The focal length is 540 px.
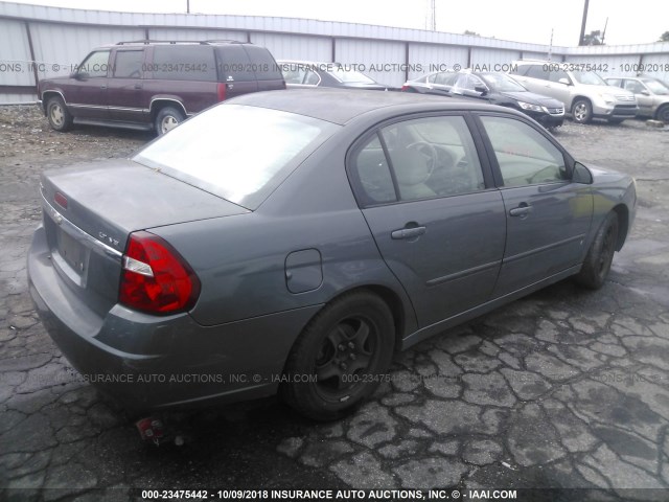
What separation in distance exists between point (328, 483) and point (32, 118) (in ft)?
43.5

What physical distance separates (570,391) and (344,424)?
1.34 m

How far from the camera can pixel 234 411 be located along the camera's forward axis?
2.82 m

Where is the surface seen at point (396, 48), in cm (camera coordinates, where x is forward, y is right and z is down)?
(2123, 247, -803)

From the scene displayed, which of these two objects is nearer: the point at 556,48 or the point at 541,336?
the point at 541,336

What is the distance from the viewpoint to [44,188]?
2.92 meters

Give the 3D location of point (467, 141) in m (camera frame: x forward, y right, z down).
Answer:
(3.28, 0.82, -0.67)

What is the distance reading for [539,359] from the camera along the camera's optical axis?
342 centimetres

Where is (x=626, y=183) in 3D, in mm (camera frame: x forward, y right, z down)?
(4461, 2436, -562)

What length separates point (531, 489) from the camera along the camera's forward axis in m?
2.35

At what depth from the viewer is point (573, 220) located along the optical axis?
152 inches

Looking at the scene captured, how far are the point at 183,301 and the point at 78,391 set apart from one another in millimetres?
1273

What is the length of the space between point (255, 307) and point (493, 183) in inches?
71.7

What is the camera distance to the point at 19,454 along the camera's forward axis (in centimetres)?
243

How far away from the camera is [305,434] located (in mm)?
2650

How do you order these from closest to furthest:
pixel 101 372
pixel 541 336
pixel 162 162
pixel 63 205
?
pixel 101 372 < pixel 63 205 < pixel 162 162 < pixel 541 336

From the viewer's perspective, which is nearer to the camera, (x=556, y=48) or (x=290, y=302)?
(x=290, y=302)

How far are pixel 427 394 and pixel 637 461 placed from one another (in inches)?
41.2

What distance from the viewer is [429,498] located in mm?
2287

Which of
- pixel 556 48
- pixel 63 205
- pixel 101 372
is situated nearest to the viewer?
pixel 101 372

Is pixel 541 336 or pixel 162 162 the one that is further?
pixel 541 336

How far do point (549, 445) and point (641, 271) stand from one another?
3.13 metres

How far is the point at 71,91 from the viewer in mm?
10695
